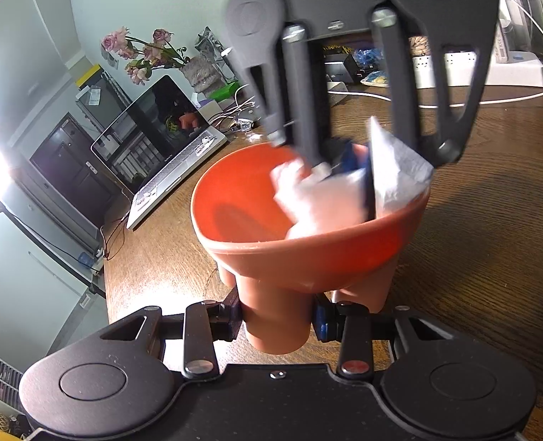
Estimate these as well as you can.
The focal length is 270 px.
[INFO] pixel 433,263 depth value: 16.2 cm
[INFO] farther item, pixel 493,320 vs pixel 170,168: Pixel 170,168
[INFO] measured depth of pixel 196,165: 58.4 cm
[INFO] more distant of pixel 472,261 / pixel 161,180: Pixel 161,180
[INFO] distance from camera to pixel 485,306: 11.9 cm
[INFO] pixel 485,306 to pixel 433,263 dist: 5.2 cm
